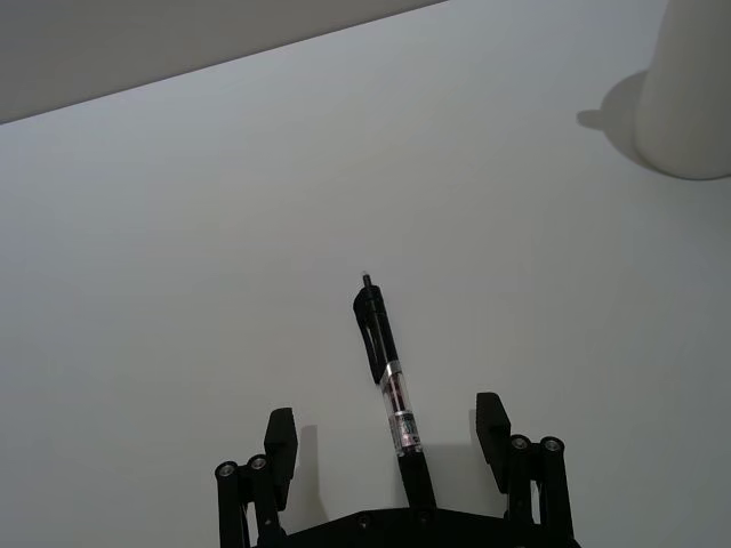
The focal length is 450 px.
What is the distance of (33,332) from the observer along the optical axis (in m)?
0.25

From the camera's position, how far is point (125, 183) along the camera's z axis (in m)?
0.30

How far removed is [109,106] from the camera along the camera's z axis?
346 millimetres

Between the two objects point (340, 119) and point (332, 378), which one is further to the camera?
point (340, 119)

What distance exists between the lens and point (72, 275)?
26.9cm

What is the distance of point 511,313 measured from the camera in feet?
0.72

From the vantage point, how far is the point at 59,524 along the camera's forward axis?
0.672ft

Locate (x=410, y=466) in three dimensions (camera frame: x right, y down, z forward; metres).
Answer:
(0.019, 0.087, 0.194)

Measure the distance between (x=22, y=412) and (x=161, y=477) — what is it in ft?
0.29

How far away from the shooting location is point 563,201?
0.801 ft

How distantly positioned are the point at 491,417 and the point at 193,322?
0.16 meters

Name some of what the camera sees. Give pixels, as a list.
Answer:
- clear barrel (388, 383)

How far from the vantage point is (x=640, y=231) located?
229 millimetres

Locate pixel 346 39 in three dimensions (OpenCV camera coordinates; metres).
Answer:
(-0.016, -0.174, 0.341)

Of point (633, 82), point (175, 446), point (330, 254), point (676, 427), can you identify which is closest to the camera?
point (676, 427)

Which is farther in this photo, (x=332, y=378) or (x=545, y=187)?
(x=545, y=187)

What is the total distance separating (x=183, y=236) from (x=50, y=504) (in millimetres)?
148

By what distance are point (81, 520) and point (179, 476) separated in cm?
4.8
